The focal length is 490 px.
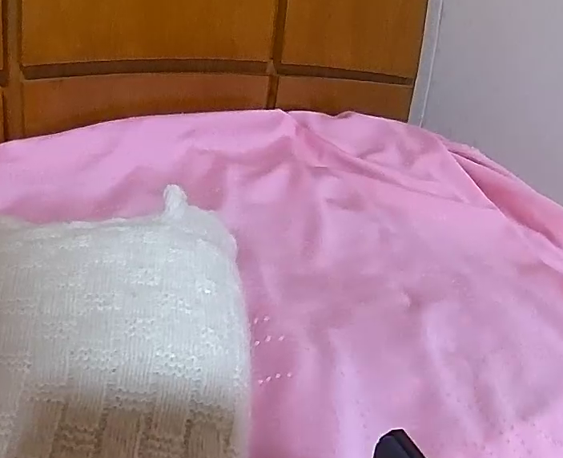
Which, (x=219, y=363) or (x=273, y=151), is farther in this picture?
(x=273, y=151)

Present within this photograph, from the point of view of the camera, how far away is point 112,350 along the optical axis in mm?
225

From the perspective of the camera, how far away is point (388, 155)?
2.408 ft

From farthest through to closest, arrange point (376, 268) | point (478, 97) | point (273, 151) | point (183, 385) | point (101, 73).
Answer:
point (478, 97) > point (273, 151) > point (101, 73) > point (376, 268) > point (183, 385)

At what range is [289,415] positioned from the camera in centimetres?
29.1

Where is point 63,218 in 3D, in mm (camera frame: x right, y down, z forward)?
(-215, -14, 463)

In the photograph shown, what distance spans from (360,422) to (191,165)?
0.389 meters

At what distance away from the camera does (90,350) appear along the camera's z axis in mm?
222

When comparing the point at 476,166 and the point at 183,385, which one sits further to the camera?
the point at 476,166

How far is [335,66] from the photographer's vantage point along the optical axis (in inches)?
31.89

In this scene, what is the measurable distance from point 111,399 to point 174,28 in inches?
20.69

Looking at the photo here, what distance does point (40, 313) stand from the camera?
232 mm

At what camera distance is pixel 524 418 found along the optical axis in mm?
328

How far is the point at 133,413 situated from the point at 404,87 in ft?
2.901

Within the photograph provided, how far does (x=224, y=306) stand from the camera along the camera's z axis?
278 mm

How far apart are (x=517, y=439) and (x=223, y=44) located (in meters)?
0.588

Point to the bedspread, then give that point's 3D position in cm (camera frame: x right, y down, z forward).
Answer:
(454, 325), at (15.5, 7.9, 41.6)

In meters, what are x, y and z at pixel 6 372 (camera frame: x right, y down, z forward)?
(-0.126, 0.065, 0.198)
